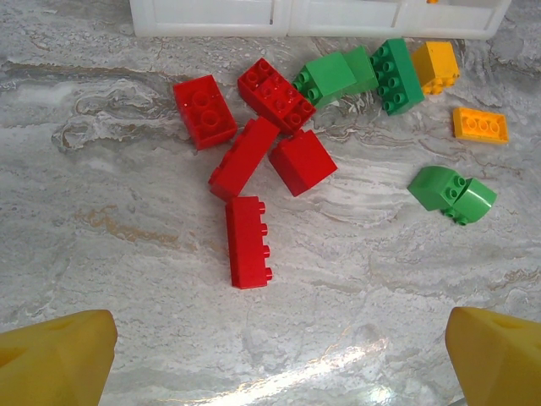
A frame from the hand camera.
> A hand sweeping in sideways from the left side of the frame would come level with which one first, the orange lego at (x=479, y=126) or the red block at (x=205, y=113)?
the red block
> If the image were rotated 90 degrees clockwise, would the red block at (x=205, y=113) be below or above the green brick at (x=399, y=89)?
above
